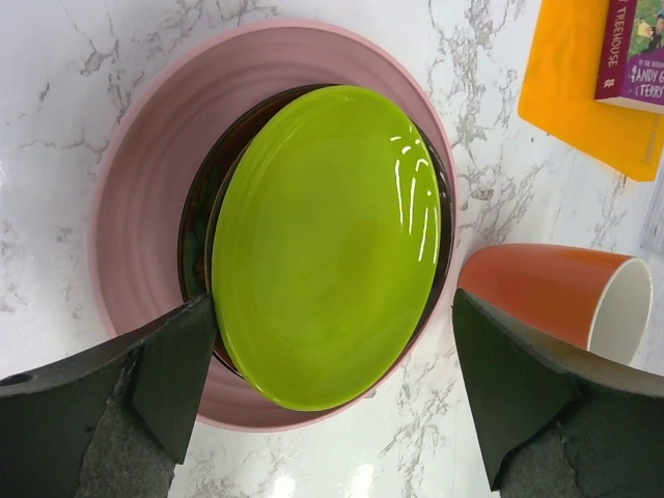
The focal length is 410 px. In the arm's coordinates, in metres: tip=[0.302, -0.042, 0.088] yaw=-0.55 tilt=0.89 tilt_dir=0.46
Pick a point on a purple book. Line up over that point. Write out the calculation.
Purple book: at (630, 80)
Going straight down, the gripper lands at: (253, 266)
Gap right in the image ≈ 0.334 m
Gap up in the image ≈ 0.130 m
Image right, in the arm's axes = (cos(yaw), sin(yaw)) = (cos(-0.55), sin(-0.55)) = (0.853, -0.523)
Image up, in the arm's axes = (-sin(yaw), cos(yaw)) = (0.523, 0.853)
Move = gap right × image right + gap up × image up = 0.334 × (0.853, -0.523) + 0.130 × (0.523, 0.853) = (0.353, -0.064) m
Goal = tip + move = (0.302, -0.042) + (0.353, -0.064) = (0.655, -0.106) m
Length of the move = √(0.353² + (-0.064)²) = 0.359 m
Lined up to begin with (within 0.02 m)? 0.359 ≥ 0.02, so no
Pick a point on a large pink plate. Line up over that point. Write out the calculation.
Large pink plate: at (162, 140)
Going straight down, the gripper lands at: (253, 266)
Gap right in the image ≈ -0.044 m
Gap up in the image ≈ 0.061 m
Image right, in the arm's axes = (cos(yaw), sin(yaw)) = (cos(-0.55), sin(-0.55)) = (0.853, -0.523)
Image up, in the arm's axes = (-sin(yaw), cos(yaw)) = (0.523, 0.853)
Move = gap right × image right + gap up × image up = -0.044 × (0.853, -0.523) + 0.061 × (0.523, 0.853) = (-0.006, 0.075) m
Goal = tip + move = (0.302, -0.042) + (-0.006, 0.075) = (0.296, 0.033) m
Length of the move = √((-0.006)² + 0.075²) = 0.075 m
Lined up to begin with (within 0.02 m)? 0.075 ≥ 0.02, so no
